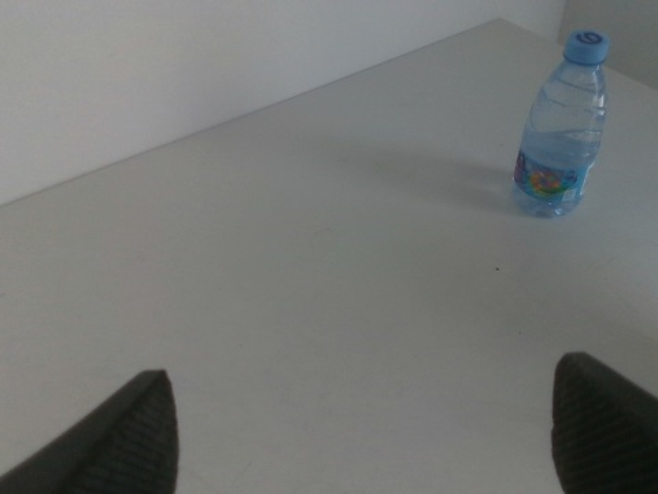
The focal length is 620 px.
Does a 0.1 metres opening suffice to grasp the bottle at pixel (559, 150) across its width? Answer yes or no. Yes
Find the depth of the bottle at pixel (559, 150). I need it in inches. Around 20.5 inches
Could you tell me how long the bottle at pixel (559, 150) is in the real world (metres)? Around 0.163 metres
